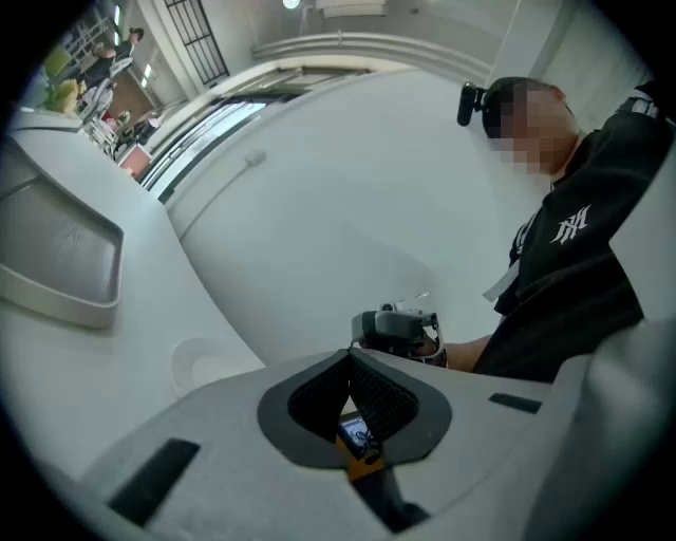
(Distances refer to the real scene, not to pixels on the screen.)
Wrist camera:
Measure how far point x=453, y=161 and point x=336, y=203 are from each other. 63.1 centimeters
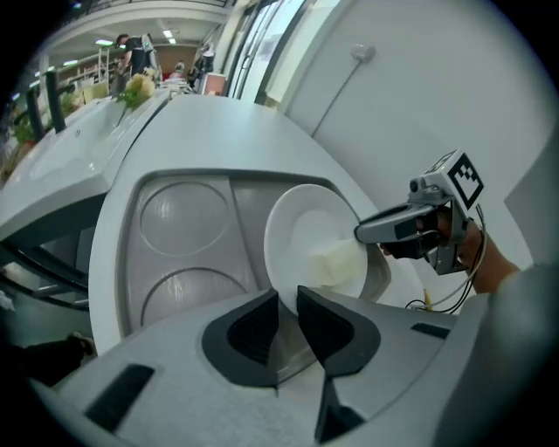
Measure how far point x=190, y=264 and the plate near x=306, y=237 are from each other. 11.4 centimeters
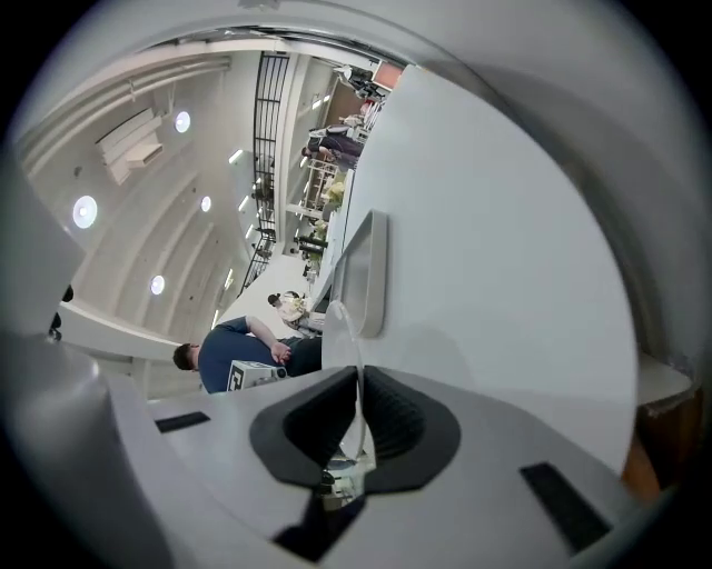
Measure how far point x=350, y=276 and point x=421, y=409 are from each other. 39.5 centimeters
